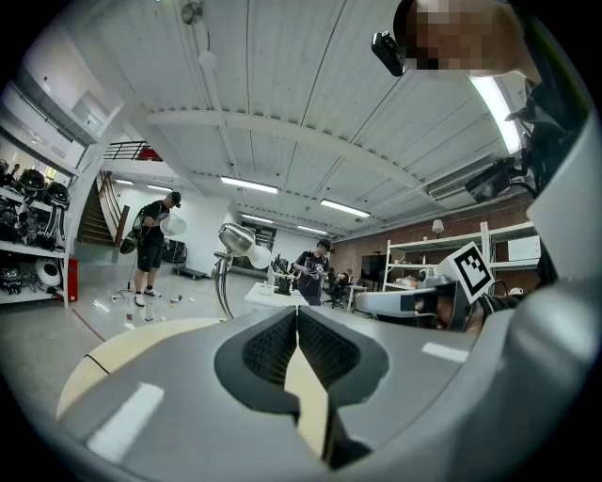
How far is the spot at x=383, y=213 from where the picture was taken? roughly 3.73 m
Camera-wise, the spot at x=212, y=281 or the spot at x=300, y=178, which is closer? the spot at x=300, y=178
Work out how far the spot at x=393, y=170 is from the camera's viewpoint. roughly 1.91 m
